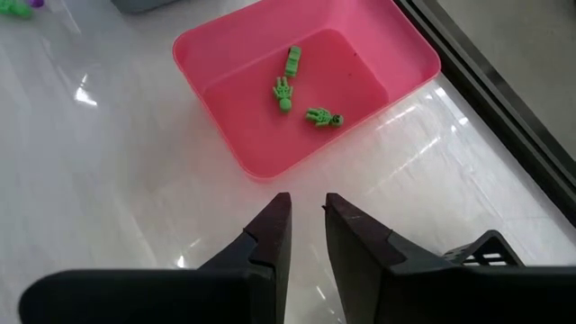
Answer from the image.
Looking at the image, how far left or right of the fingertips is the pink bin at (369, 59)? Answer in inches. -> 2.9 in to the right
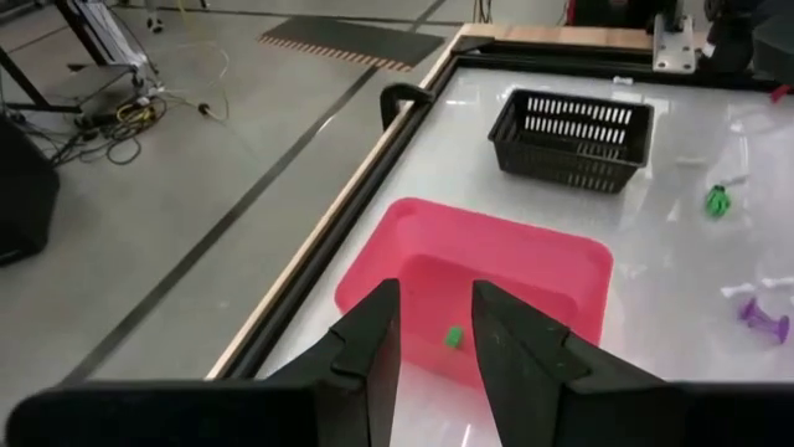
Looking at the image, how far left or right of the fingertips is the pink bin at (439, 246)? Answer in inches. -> 1.0 in to the right
